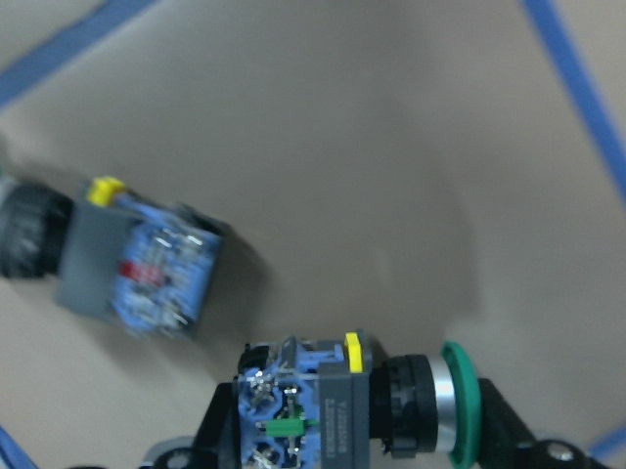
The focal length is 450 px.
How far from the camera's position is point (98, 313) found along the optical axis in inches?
5.05

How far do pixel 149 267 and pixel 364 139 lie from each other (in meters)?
0.08

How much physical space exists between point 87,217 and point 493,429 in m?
0.12

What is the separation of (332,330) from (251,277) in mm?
35

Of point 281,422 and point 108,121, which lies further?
point 108,121

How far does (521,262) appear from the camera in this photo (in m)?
0.17

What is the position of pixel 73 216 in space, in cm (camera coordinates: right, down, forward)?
(-6.9, -0.6, 12.9)

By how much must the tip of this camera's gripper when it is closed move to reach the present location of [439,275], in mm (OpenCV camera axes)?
(33, -43, 7)

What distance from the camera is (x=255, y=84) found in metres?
0.15

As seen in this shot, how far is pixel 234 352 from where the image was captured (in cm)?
16.4

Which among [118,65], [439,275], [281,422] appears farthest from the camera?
[439,275]

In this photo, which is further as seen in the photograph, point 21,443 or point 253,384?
point 21,443

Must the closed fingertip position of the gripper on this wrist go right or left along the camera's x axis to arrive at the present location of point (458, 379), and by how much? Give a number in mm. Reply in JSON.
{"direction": "right", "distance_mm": 30}

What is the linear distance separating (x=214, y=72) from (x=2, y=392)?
134 mm

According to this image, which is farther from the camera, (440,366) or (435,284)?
(435,284)

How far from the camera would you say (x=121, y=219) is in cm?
12.4

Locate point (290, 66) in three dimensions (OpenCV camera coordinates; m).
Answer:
(-0.009, -0.056, 0.151)

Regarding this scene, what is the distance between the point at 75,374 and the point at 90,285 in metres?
0.05

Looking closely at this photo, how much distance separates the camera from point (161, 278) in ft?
0.42

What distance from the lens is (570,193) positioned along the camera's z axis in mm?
166

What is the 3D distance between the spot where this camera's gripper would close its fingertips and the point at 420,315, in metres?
0.04

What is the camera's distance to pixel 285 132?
0.15 meters

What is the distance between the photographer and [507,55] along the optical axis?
0.16m

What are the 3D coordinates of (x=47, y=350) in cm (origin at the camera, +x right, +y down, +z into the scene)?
(-9.4, 4.0, 15.8)

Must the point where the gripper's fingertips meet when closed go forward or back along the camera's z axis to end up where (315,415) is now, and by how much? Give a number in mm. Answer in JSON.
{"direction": "back", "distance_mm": 33}

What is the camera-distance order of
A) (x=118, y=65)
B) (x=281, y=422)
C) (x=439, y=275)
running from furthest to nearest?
(x=439, y=275), (x=118, y=65), (x=281, y=422)

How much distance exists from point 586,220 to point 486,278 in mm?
43
